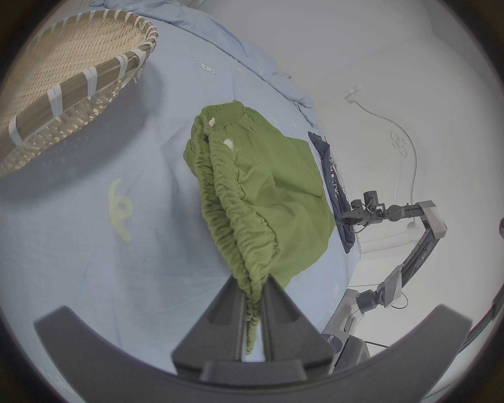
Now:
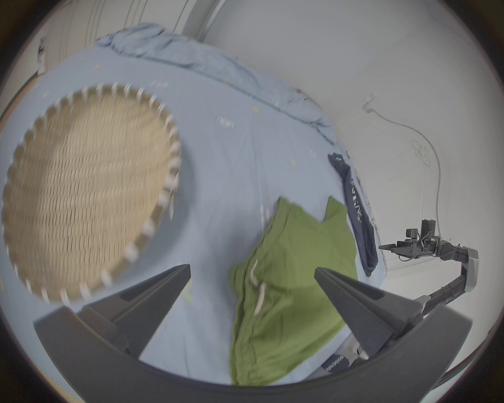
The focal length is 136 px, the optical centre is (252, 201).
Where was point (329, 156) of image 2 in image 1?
[309, 133]
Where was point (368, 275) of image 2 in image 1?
[346, 251]
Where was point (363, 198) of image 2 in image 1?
[339, 179]
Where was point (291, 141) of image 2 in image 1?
[273, 105]
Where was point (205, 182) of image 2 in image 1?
[174, 101]
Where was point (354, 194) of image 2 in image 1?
[332, 172]
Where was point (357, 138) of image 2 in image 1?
[336, 125]
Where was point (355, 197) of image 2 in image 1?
[332, 176]
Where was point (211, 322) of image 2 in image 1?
[156, 280]
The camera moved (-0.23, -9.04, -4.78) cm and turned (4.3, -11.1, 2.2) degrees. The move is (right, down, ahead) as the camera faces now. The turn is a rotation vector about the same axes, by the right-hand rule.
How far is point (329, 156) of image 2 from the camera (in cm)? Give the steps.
In image 1: (309, 133)
Lens distortion: too large to triangulate
Depth by eye ≈ 65.5 cm
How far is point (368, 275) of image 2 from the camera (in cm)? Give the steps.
In image 1: (346, 251)
Lens distortion: too large to triangulate
Depth by eye ≈ 43.2 cm
